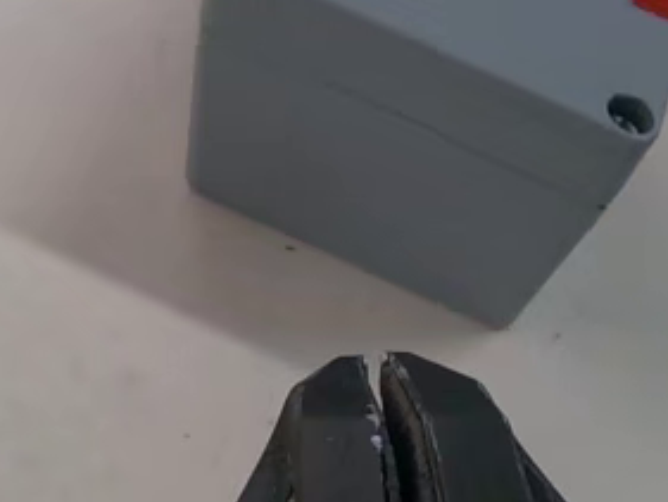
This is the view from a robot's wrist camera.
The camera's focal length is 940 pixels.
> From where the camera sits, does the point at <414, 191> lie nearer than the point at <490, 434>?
No.
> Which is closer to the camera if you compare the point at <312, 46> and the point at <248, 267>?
The point at <312, 46>.
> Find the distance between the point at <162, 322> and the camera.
166 millimetres.
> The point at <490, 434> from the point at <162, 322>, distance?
101 millimetres.
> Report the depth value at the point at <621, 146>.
141 millimetres.
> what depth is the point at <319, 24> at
142 millimetres.
